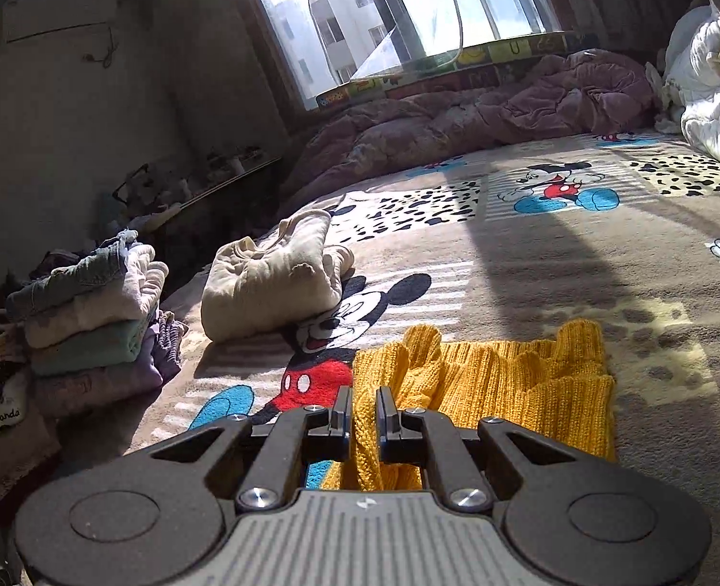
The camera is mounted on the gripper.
[request] Is the folded cream garment at (272, 283) nearer the camera than pixel (199, 397), or is it the reverse?
[reply] pixel (199, 397)
[request] How much distance separates the camera from pixel (591, 131)? Round it.
[reply] approximately 91 centimeters
[request] Of the cartoon-print blanket at (584, 254) and pixel (346, 58), which lies nearer to the camera?
[reply] the cartoon-print blanket at (584, 254)
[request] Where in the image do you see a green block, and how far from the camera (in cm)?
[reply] I can't find the green block in this picture.
